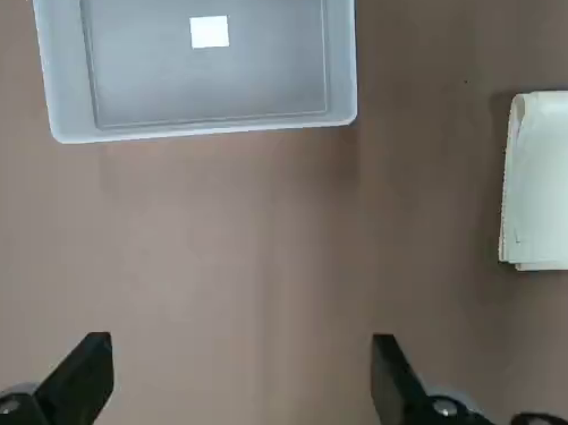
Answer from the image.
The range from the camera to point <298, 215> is 58 cm.
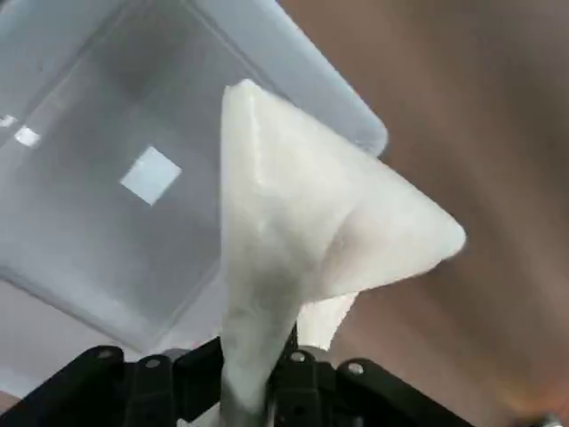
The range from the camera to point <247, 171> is 14 cm.
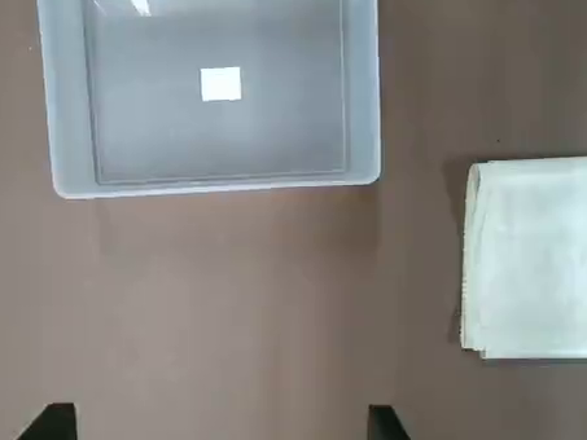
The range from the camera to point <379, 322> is 62 cm.
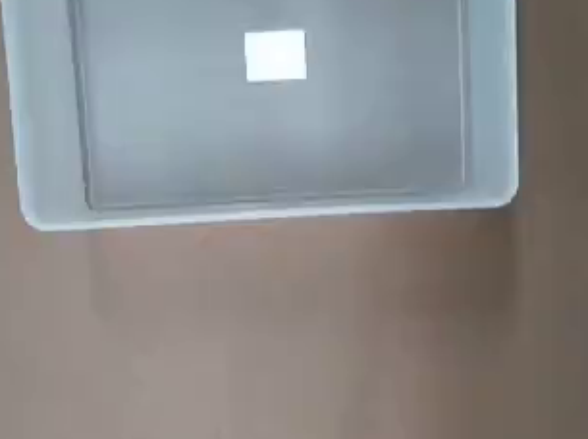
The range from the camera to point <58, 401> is 60 cm.
